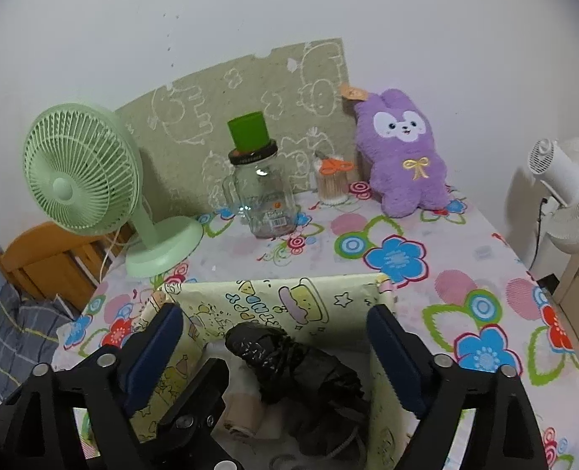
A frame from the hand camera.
Say the depth of the spot at (430, 138). Use cm.
Answer: 35.6 centimetres
For this image, determine the depth of the spot at (391, 188). Use cm.
Answer: 36.3 centimetres
I'm wondering how far the spot at (75, 281) is from the spot at (283, 254). Use cm.
Answer: 76.7 centimetres
Need depth of the spot at (344, 235) from the camera. Use cm.
Answer: 37.2 centimetres
I wonder if the spot at (75, 281) is further away from the camera than the spot at (391, 373).
Answer: Yes
